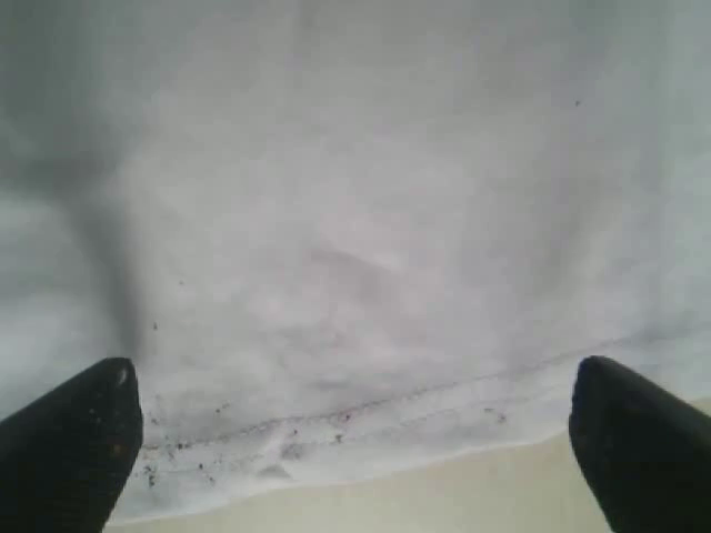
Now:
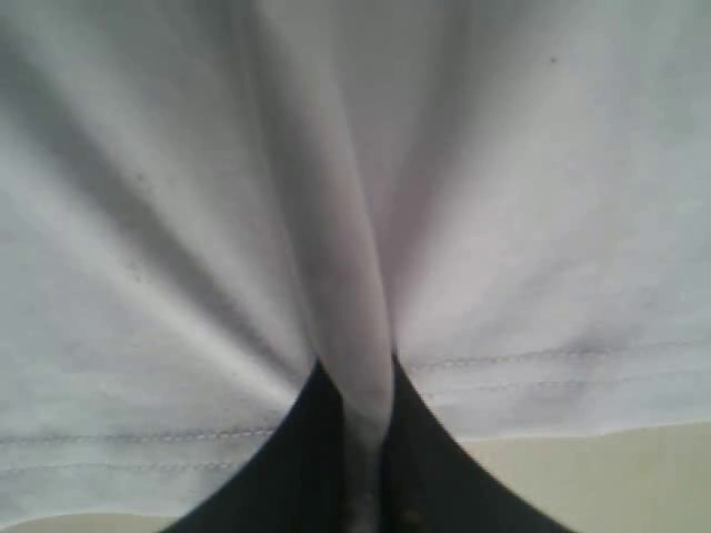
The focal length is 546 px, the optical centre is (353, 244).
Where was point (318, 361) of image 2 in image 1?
moved
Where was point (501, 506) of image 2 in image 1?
on the gripper
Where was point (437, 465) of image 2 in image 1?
on the gripper
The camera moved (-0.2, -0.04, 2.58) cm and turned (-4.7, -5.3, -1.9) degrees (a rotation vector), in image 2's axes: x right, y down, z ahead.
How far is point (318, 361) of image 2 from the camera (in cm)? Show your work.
Match in image 1: it moved, so can't triangulate
Depth: about 12.0 cm
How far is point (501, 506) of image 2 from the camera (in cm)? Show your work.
Match in image 1: it moves with the camera, so can't triangulate
Depth: about 6.5 cm
